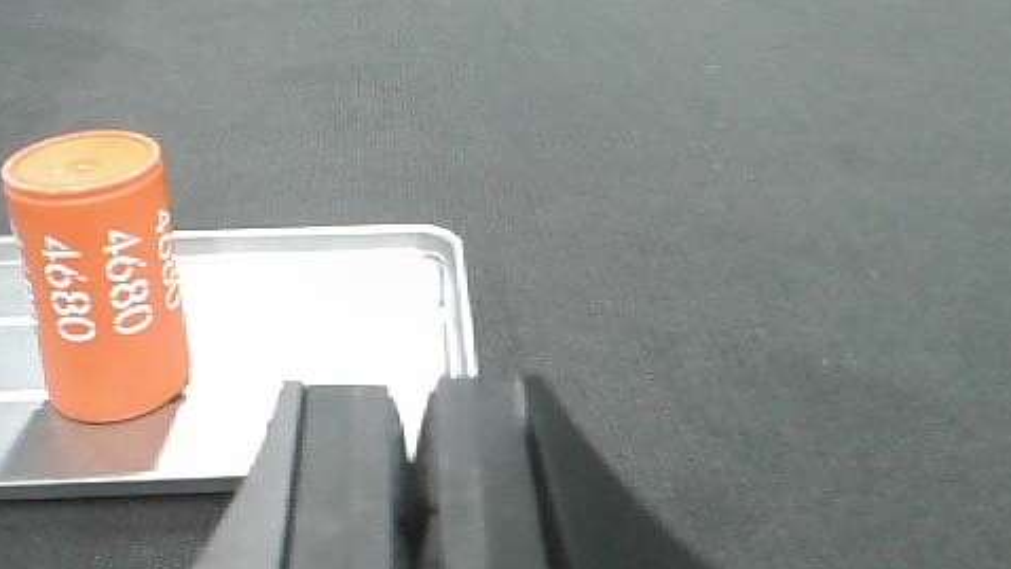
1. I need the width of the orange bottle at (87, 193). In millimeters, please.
41
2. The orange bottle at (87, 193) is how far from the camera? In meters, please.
0.300
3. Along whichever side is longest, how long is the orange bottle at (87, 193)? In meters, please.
0.090
